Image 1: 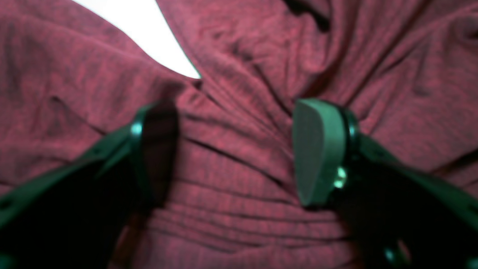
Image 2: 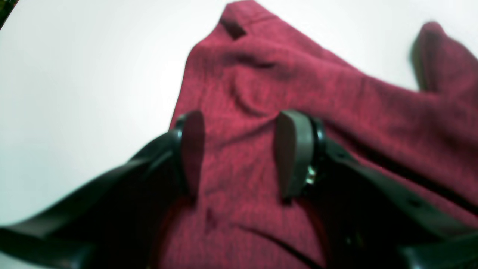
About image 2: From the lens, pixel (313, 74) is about 13.2cm away.
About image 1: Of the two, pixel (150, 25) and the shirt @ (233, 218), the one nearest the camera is the shirt @ (233, 218).
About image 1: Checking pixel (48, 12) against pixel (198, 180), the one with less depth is pixel (198, 180).
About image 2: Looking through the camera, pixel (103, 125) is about 14.1cm away.
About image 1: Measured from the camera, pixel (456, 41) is 13.3cm away.
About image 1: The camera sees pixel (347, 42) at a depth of 13.0cm.
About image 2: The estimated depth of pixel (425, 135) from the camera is 12.0cm.
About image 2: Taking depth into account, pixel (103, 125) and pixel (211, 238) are 10.8cm apart.
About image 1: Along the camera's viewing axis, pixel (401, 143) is 11.6cm out.
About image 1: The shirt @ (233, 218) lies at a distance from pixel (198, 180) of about 2.2cm.
